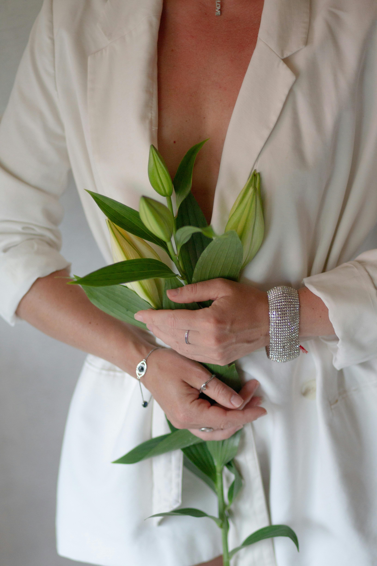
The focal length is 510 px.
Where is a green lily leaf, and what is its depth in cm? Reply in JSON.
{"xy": [126, 273], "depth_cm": 37.9}
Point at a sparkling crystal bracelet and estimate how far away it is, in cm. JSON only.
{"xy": [283, 323], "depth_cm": 44.6}
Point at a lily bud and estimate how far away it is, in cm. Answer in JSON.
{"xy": [248, 218], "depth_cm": 41.7}
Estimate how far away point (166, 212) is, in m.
0.403
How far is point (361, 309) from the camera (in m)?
0.450
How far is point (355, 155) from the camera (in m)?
0.480
